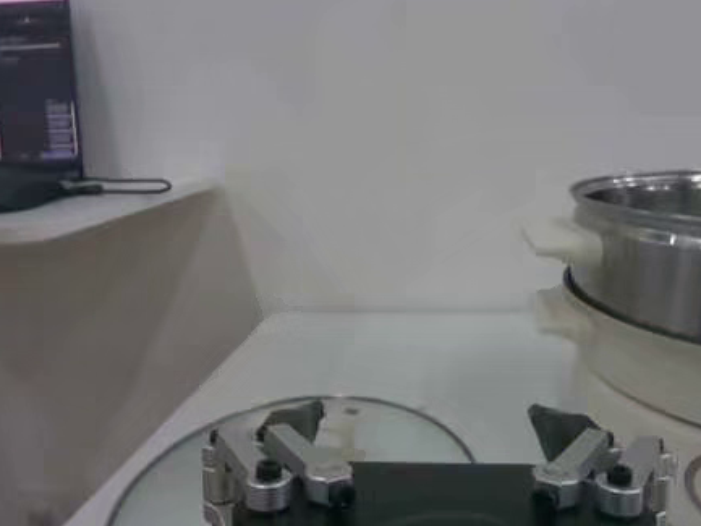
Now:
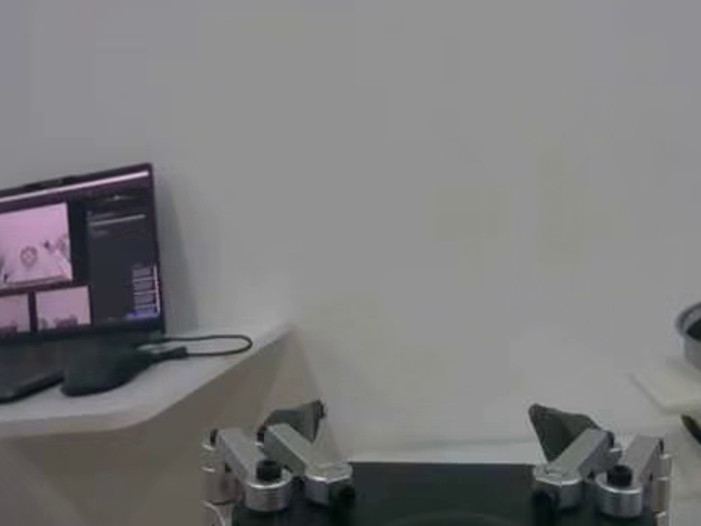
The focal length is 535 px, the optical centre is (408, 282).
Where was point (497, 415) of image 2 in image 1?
[414, 285]
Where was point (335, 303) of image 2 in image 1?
[264, 161]
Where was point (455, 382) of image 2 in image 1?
[376, 251]
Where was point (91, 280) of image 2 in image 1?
[0, 112]
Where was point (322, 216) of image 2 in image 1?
[255, 67]
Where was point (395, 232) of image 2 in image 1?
[329, 93]
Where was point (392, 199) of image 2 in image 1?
[328, 57]
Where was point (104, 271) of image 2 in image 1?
[14, 103]
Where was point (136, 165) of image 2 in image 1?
out of view
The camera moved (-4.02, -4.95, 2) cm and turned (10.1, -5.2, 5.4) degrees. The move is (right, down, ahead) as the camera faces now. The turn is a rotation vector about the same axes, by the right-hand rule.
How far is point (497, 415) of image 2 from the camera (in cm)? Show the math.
Same point in image 1: (414, 285)
Lens distortion: small
With the camera's turn undone = (414, 285) rotated by (-10.1, 5.2, -5.4) degrees = (468, 378)
Disparity in y = 378 - 415 = -37 px
Pixels from centre = 378 - 282 = 96 px
Depth = (focal length · move down - pixels from centre · move ahead) / disparity = (535 · (-4.95) - 96 · 2) / (-37) = (-2648.25 - 192) / (-37) = -2840.25 / (-37) = 76.8 cm
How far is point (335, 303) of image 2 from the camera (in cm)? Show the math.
Same point in image 1: (264, 161)
Lens distortion: small
With the camera's turn undone = (264, 161) rotated by (-10.1, 5.2, -5.4) degrees = (312, 270)
Disparity in y = 270 - 303 = -33 px
Pixels from centre = 270 - 282 = -12 px
Depth = (focal length · move down - pixels from centre · move ahead) / disparity = (535 · (-4.95) - (-12) · 2) / (-33) = (-2648.25 - (-24)) / (-33) = -2624.25 / (-33) = 79.5 cm
